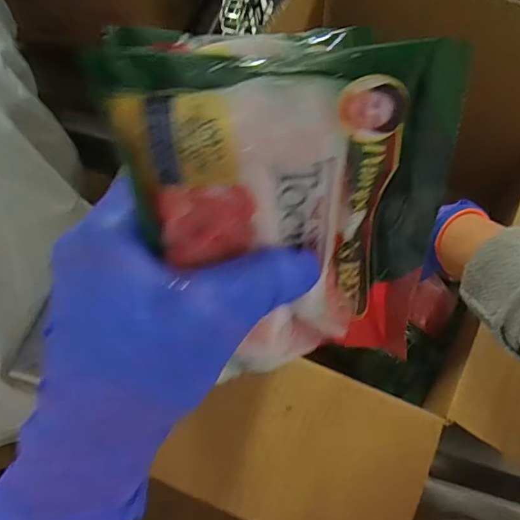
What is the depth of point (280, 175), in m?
0.172
